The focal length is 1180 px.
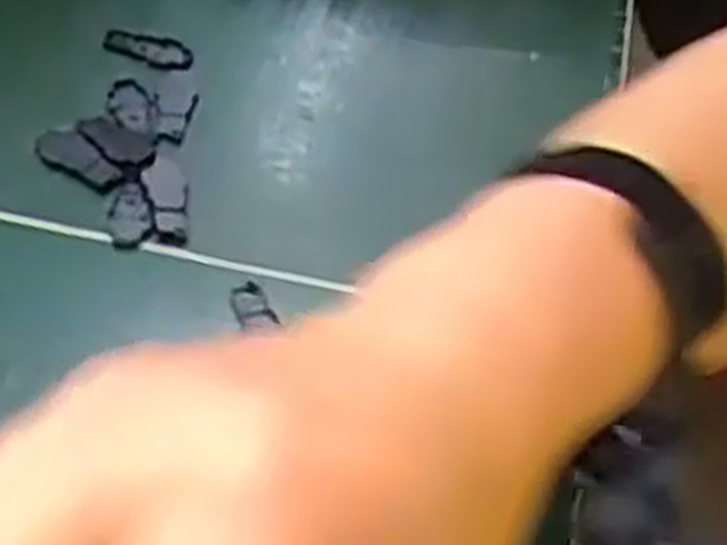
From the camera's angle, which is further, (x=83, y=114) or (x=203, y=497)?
(x=83, y=114)

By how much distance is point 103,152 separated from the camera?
0.440 meters

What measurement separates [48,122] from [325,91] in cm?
11.0

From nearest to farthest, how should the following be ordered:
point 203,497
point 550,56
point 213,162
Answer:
point 203,497, point 213,162, point 550,56

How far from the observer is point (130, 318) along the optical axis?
0.395 meters

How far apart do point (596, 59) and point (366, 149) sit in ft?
0.369

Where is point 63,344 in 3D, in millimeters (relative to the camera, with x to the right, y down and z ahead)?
(-97, 23, 383)

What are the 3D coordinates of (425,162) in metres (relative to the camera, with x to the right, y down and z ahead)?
(0.026, -0.045, 0.481)

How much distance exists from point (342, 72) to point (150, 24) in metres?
0.087

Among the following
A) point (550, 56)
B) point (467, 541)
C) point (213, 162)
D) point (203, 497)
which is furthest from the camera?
point (550, 56)

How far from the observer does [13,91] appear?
0.475 m

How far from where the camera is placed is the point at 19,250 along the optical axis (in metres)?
0.415

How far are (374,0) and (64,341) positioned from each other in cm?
23.1

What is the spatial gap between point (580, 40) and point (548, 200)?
258 millimetres

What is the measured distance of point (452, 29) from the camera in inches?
19.73

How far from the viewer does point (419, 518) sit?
0.629 feet

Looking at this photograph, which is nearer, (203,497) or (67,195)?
(203,497)

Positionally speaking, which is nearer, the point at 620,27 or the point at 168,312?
the point at 168,312

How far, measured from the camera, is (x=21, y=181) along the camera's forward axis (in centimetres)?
43.4

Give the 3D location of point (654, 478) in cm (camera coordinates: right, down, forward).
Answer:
(6.6, 4.6, 27.0)

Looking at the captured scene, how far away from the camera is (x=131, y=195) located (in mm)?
430

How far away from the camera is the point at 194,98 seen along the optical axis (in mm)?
467

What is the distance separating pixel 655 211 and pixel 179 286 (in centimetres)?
18.6
